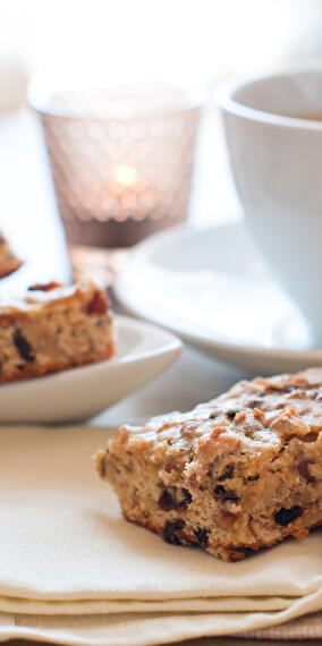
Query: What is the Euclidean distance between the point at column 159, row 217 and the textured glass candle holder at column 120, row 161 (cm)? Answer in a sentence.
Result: The point at column 159, row 217 and the textured glass candle holder at column 120, row 161 are 3.4 cm apart.
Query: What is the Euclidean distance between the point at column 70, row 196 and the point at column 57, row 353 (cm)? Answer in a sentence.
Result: The point at column 70, row 196 and the point at column 57, row 353 are 13.0 cm apart.
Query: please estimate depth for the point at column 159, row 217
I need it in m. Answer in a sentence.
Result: The camera sees the point at column 159, row 217 at a depth of 0.572 m.
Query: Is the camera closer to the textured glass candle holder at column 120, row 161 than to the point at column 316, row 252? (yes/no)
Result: No
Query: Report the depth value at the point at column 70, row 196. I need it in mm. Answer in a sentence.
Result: The camera is separated from the point at column 70, row 196 by 557 mm.
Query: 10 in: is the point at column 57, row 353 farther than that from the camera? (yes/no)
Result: Yes
